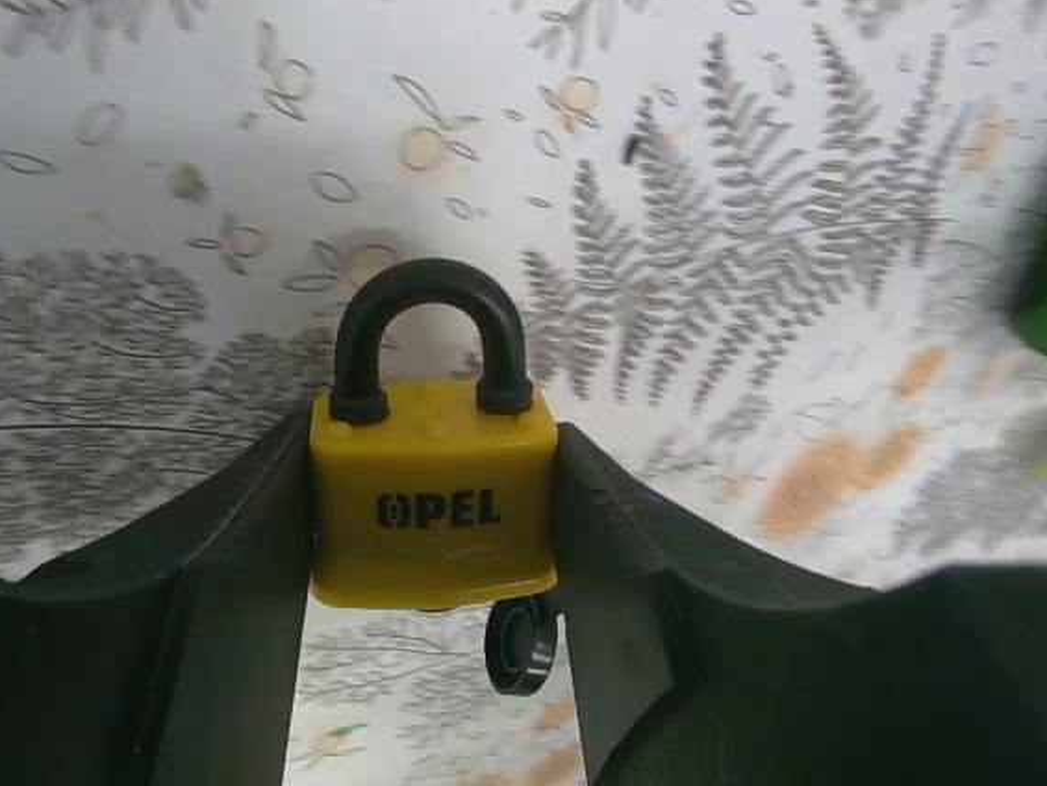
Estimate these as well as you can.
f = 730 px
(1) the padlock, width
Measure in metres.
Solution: 0.041m
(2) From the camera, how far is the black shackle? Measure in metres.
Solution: 0.115m
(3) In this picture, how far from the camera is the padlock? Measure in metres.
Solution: 0.121m
